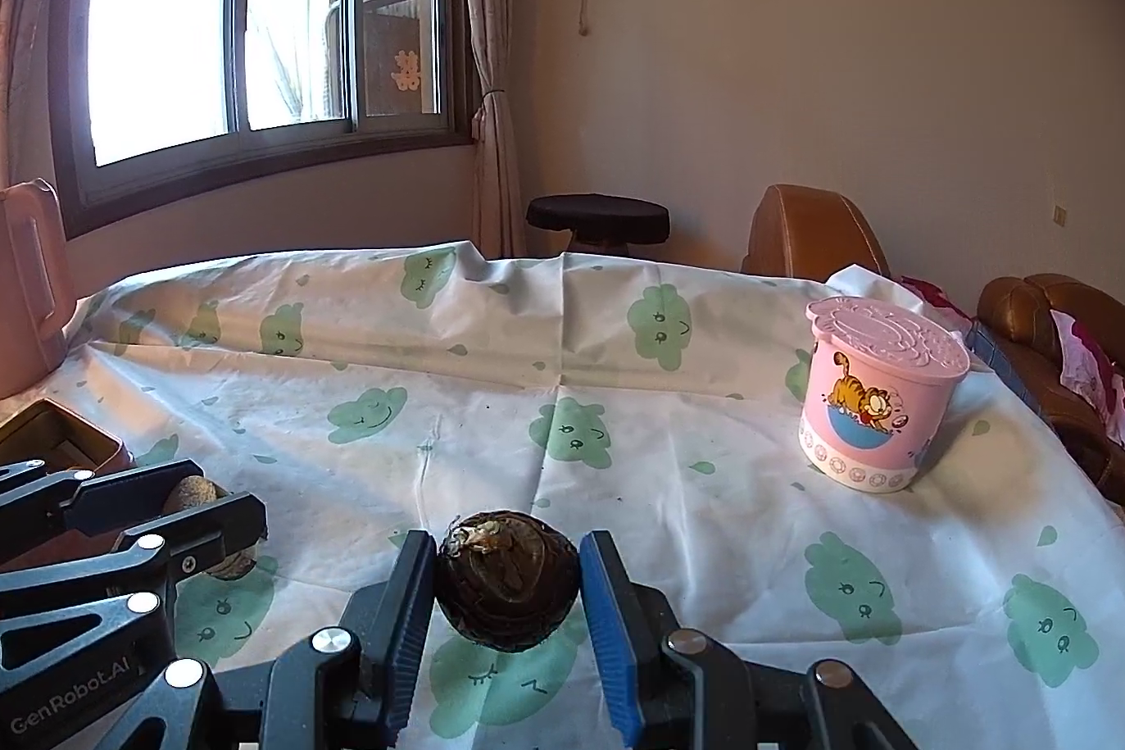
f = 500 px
[request] If every pixel's y were replaced by height minus y, which side would the pink cartoon tub at (887, 369) land on, right or left?
[reply] right
[request] Should a rope on the pink cartoon tub at (887, 369) be pulled leftwards to centre it in the frame?
[reply] yes
